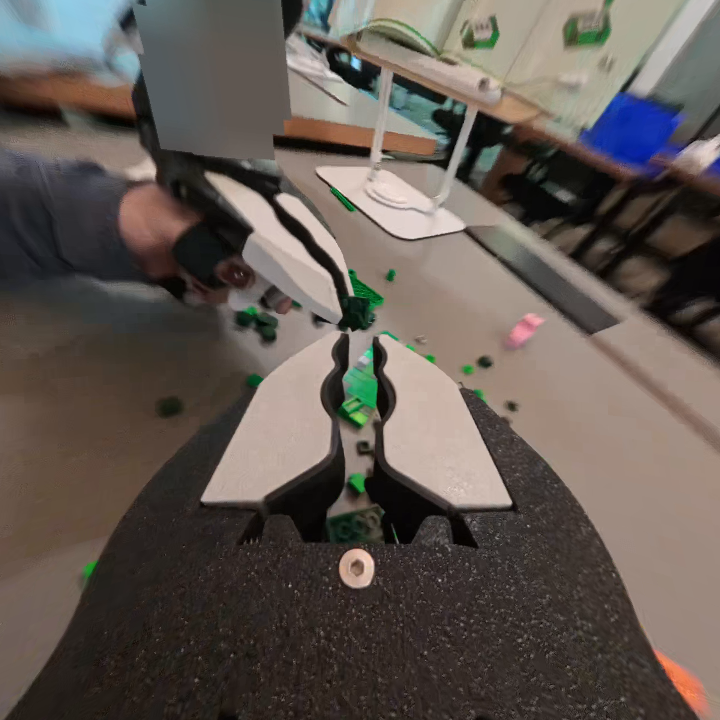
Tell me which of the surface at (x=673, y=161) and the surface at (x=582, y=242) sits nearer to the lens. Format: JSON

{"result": "surface at (x=673, y=161)"}

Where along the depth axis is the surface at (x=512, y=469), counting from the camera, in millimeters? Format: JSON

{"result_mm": 70}

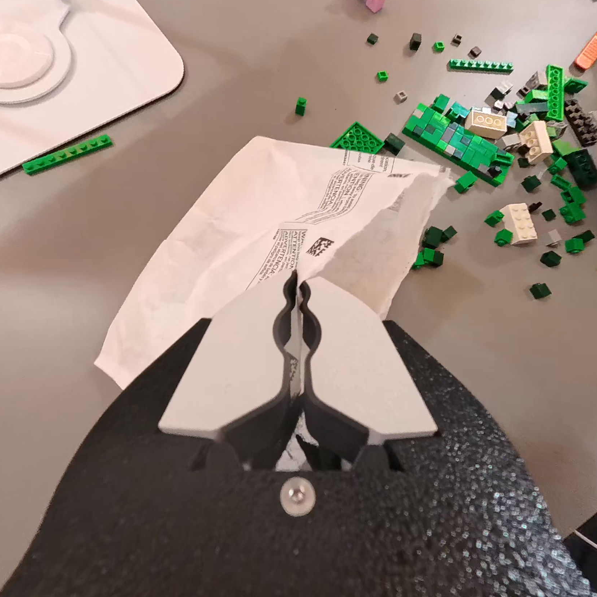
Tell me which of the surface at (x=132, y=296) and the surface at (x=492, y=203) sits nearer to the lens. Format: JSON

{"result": "surface at (x=132, y=296)"}

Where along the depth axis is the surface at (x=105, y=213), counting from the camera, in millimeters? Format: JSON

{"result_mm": 215}

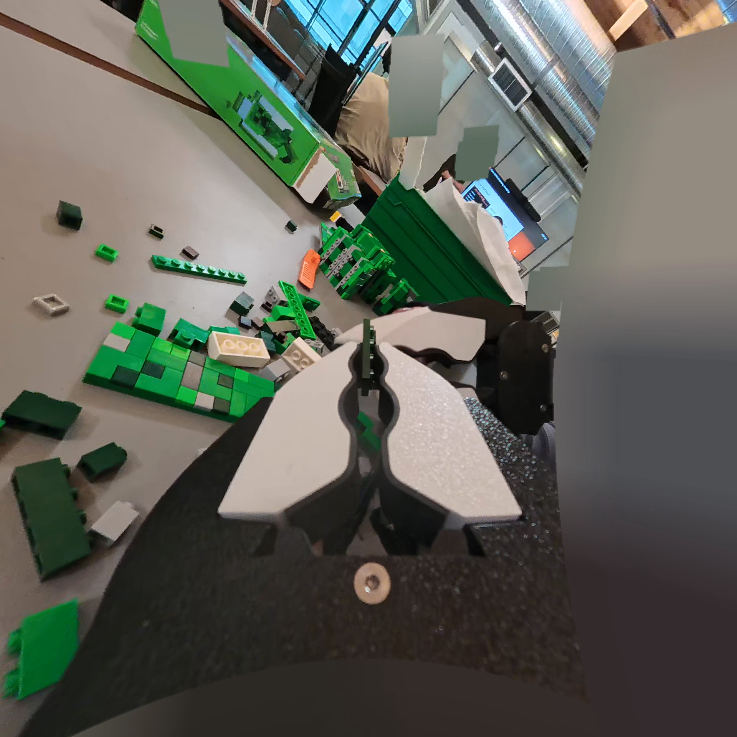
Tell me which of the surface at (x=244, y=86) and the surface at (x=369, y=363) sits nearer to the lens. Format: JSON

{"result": "surface at (x=369, y=363)"}

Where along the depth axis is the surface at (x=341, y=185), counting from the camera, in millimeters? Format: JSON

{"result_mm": 520}

